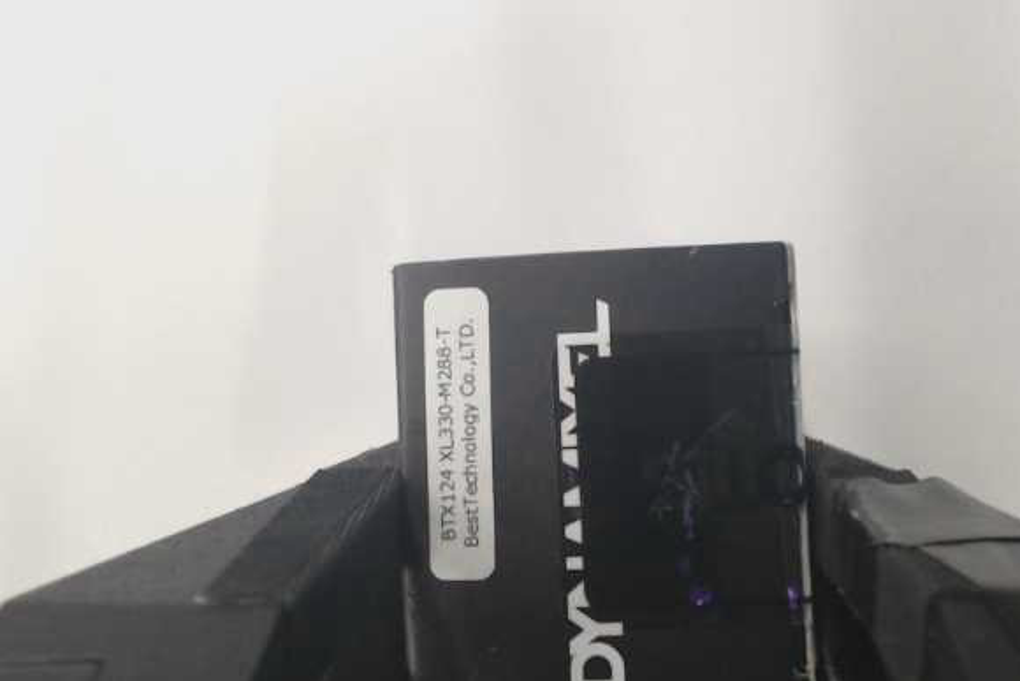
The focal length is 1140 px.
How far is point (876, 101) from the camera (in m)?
0.185
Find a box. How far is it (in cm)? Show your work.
Position in the image: (607, 585)
Endpoints: (409, 506), (802, 488)
Size in the image = √((802 - 409)² + (506 - 488)²) = 393 px
Real size ≈ 4.5 cm
Depth = focal length · real size / size in the image = 1140 · 4.5 / 393 = 13.1 cm
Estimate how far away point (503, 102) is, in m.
0.184
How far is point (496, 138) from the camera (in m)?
0.184
